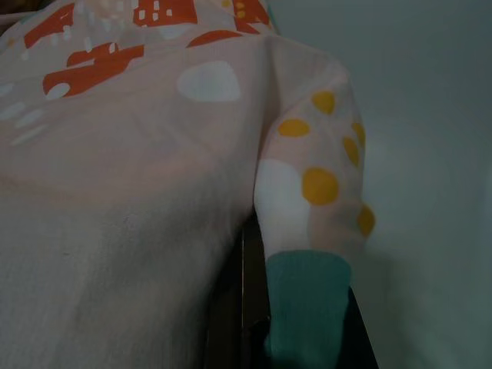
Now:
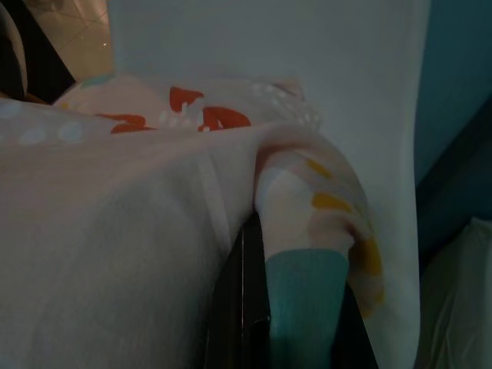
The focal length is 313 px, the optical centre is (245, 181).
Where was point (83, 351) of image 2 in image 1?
on the gripper
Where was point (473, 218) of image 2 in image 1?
out of view
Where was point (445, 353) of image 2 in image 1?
out of view
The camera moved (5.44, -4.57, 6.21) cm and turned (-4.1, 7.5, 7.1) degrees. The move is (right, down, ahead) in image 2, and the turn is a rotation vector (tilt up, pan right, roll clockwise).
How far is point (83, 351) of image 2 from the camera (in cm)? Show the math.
In image 1: it moves with the camera, so can't triangulate
Depth by eye ≈ 6.2 cm
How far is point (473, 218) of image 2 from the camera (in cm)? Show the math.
In image 1: out of view, so can't triangulate
Depth by eye ≈ 47.4 cm
